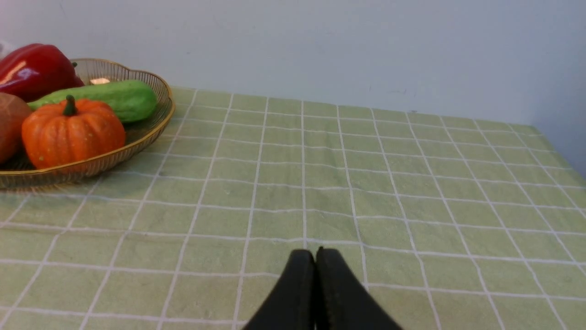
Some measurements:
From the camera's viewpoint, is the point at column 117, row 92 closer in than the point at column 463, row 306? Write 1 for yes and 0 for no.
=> 0
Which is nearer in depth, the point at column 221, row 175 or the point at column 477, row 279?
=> The point at column 477, row 279.
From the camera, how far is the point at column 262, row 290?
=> 12.0in.
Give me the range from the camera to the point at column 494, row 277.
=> 13.7in.
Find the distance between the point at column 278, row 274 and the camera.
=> 12.6in.
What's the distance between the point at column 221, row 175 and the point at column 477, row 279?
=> 9.9in.
